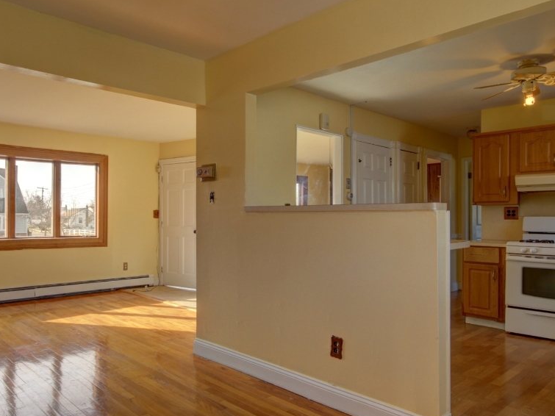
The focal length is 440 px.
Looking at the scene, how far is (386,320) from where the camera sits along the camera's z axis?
2.52 metres

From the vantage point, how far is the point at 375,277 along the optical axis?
2573 millimetres

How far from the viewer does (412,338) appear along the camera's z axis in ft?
7.90

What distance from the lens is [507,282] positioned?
4593 millimetres

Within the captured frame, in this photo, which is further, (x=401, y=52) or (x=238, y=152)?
(x=238, y=152)

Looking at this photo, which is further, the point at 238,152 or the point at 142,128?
the point at 142,128

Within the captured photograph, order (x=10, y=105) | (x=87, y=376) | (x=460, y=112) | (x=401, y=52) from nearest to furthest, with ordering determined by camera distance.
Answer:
(x=401, y=52), (x=87, y=376), (x=10, y=105), (x=460, y=112)

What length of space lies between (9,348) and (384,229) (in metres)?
3.30

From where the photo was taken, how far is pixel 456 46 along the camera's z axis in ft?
11.0

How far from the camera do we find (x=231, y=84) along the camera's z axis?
3.42 m

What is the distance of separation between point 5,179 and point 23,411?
13.6 ft

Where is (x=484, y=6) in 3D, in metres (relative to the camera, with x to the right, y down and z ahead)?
(0.96, -0.94, 2.19)

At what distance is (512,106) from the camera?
515 cm

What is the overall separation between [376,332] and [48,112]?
4415 mm

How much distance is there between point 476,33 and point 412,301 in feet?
6.40

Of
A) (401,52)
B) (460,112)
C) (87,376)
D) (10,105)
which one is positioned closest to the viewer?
(401,52)

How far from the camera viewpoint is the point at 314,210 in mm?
2903

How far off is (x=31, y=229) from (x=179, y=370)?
3.87m

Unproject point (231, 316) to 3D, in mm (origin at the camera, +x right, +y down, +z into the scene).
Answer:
(-368, 853, 3396)

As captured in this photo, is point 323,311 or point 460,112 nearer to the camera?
point 323,311

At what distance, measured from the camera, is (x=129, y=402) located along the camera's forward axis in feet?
8.57

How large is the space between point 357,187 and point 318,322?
7.93 feet

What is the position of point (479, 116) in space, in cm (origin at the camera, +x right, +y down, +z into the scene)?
(241, -110, 563)
